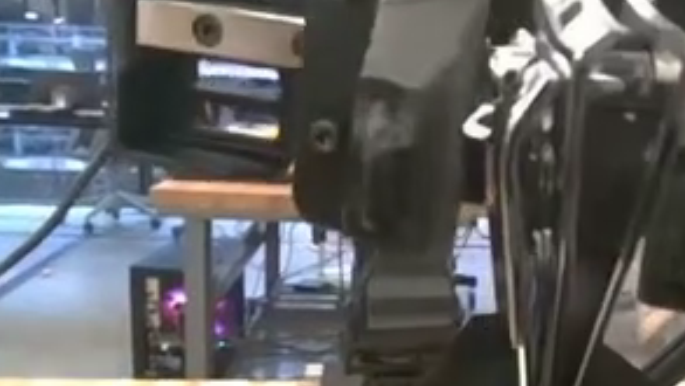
What depth does the camera see the spot at pixel (8, 324) at? (in metres)
Answer: 3.2 metres
What depth does the camera see the spot at pixel (183, 384) at? (in metres)
Answer: 0.7 metres
What depth does the camera see the spot at pixel (85, 366) at? (in metres)
Answer: 2.8 metres
What depth does the camera see the spot at pixel (19, 281) at? (in metres)
Answer: 3.8 metres
What depth does the camera see the spot at pixel (305, 265) at? (in metres)
Answer: 3.2 metres
